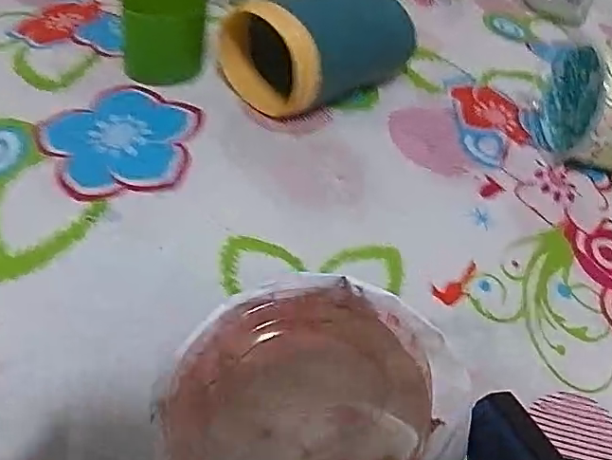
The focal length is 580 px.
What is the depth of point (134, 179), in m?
0.271
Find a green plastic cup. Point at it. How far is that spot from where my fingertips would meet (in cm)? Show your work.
Where the fingertips would meet: pixel (223, 373), depth ≈ 13.1 cm
Green plastic cup: pixel (163, 20), depth ≈ 30.3 cm
Ahead = object depth - fingertip depth = 30.3 - 13.1 = 17.2 cm
Right of the fingertips ≈ -3.3 cm
Down from the fingertips ≈ -14.4 cm
Straight-line distance = √(ahead² + right² + down²) = √(17.2² + (-3.3)² + (-14.4)²) = 22.7 cm
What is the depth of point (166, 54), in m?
0.319
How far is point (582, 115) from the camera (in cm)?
29.0
